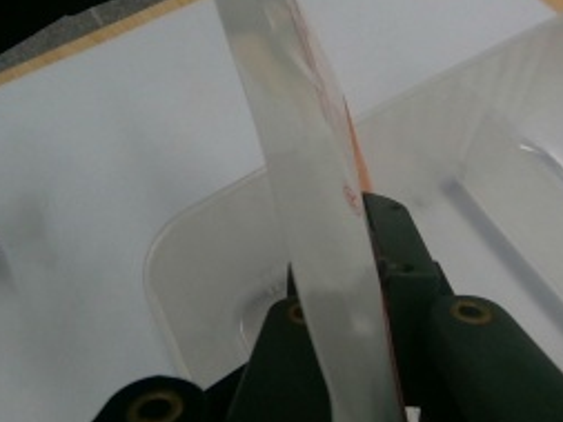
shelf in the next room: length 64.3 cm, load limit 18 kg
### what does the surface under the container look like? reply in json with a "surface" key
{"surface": "flat and white"}

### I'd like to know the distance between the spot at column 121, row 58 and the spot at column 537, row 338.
12.8 in

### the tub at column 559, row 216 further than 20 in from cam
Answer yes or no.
no

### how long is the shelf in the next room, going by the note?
the shelf in the next room is 64.3 cm long.

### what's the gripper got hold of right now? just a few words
a thin, pale, shiny item

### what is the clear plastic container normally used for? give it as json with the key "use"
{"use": "holding or storing things"}

